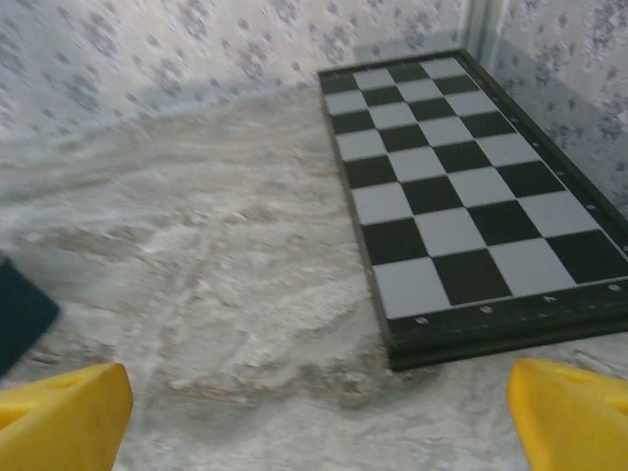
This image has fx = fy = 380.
How far away from the viewer does the chequered board at (461, 196) sit? (Unit: m) Format: JSON
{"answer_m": 0.29}
What's the distance from my viewpoint to pixel (224, 348)? (Unit: m) Format: JSON
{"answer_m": 0.27}
Could you tell me how far apart the chequered board at (461, 196) and pixel (141, 36) really are? (Unit: m) Format: JSON
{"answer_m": 0.40}
Which is farther from the spot the photo was taken from, pixel (107, 225) or pixel (425, 168)? Format: JSON
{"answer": "pixel (107, 225)"}
depth of pixel (141, 36)
(Unit: m) Format: JSON
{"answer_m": 0.44}
What's the distance from my viewpoint to pixel (470, 133)? (Unit: m) Format: JSON
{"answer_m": 0.33}
From where this photo was taken, how far away is pixel (183, 256)? (Unit: m) Format: JSON
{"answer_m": 0.34}
Distance of pixel (600, 78) from the lens? (Unit: m) Format: JSON
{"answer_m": 0.34}
